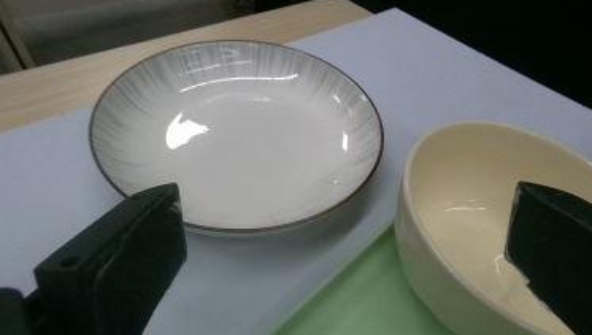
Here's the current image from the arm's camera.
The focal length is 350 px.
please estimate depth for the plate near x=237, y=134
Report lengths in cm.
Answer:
24.9
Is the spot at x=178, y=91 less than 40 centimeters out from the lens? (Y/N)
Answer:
Y.
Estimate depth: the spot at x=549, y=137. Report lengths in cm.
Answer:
30.1
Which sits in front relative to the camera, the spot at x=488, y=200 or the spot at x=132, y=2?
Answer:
spot at x=488, y=200
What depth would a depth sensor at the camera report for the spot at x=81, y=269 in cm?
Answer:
5.6
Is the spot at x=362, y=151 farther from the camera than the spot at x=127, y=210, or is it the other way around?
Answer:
spot at x=362, y=151
